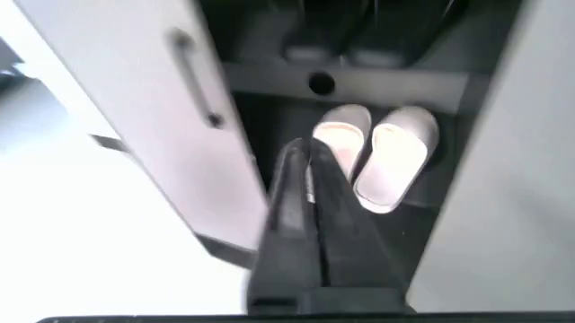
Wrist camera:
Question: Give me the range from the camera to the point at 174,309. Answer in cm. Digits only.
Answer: 66.0

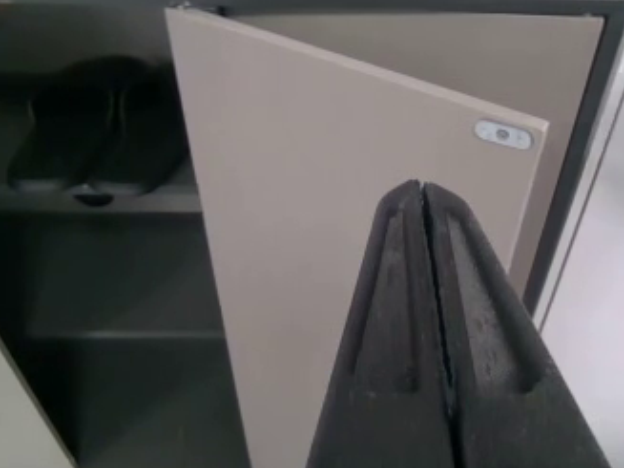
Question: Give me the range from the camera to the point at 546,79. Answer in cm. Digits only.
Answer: 31.8

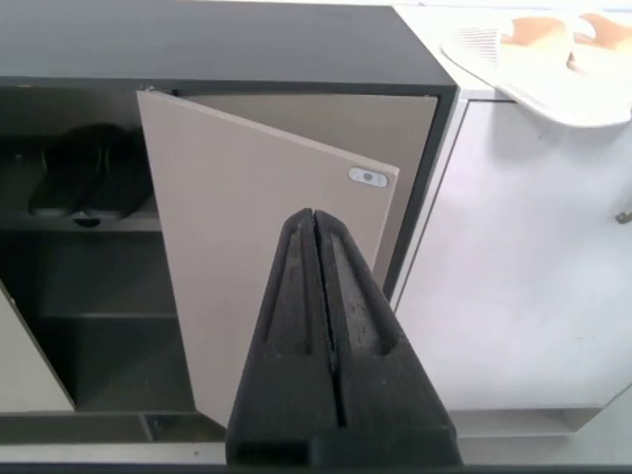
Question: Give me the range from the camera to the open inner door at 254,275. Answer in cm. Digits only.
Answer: 35.1

